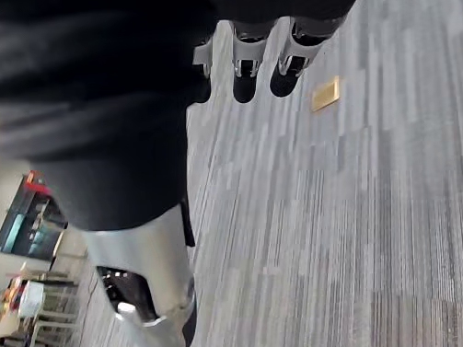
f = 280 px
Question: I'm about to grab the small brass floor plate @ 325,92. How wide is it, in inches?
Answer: I'd say 4.2in.

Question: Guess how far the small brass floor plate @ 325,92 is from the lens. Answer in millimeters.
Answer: Approximately 999mm.

